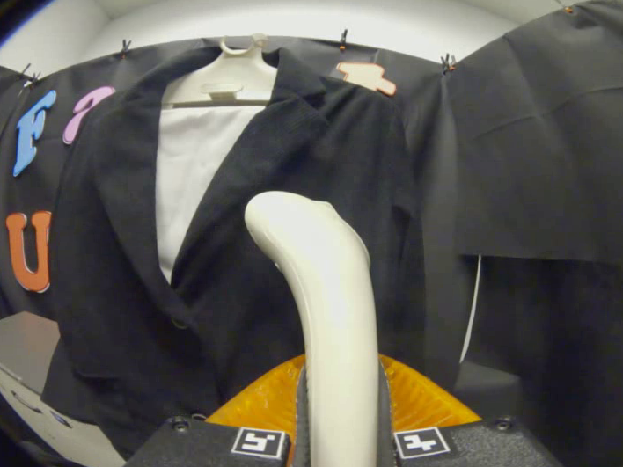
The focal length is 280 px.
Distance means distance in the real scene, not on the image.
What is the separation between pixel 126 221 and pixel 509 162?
701mm

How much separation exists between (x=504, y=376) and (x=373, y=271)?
69.5 centimetres

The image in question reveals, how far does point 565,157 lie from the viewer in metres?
0.359

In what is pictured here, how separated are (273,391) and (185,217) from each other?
0.603 feet

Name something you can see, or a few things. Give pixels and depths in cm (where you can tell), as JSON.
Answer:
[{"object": "garment steamer", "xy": [326, 318], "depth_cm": 10.9}, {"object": "pale hanger", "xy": [234, 76]}, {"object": "dark jacket", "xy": [234, 269], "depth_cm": 21.9}, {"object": "white shirt", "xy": [189, 178], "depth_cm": 23.2}, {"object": "grey cabinet", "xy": [18, 349]}]

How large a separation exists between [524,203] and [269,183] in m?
0.538

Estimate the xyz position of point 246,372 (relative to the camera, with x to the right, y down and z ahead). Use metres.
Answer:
(-0.058, 0.131, 0.205)

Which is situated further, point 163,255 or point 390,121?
point 390,121

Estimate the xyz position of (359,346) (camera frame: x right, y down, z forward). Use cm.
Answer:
(1.8, 5.1, 10.2)

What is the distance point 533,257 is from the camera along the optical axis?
1.447ft

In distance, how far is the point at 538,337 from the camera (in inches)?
18.01

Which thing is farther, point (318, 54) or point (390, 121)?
point (318, 54)

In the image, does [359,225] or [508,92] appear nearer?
[359,225]

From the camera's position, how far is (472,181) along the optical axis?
2.104 ft

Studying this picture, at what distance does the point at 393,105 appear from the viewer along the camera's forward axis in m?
0.279

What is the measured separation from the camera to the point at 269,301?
22.0 cm

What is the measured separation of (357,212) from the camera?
0.779 feet

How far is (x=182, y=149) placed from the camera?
23.4cm
